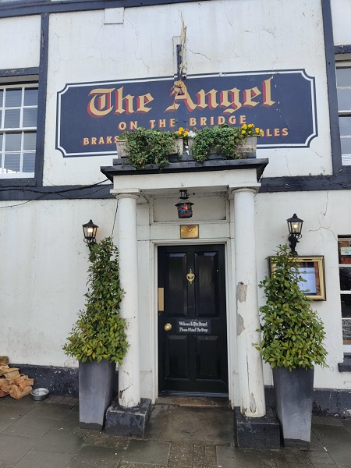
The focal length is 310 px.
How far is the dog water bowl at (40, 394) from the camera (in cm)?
484.4
